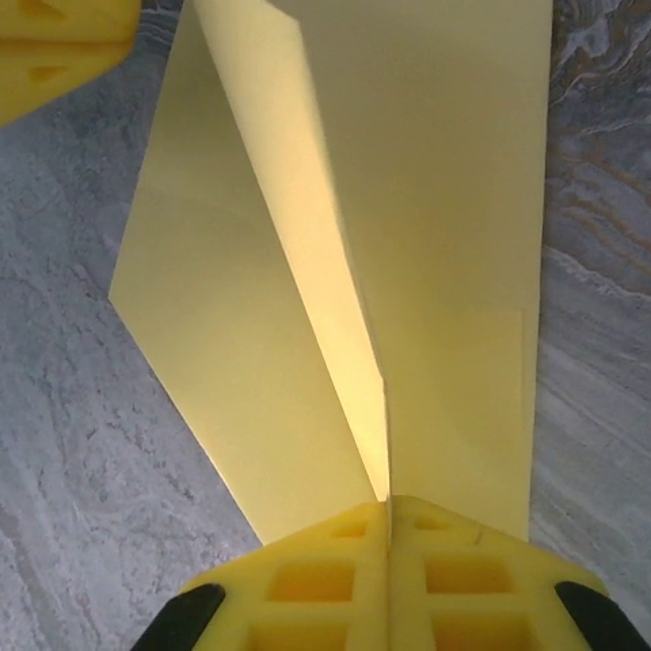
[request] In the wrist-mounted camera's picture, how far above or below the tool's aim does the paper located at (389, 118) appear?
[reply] 64 mm up
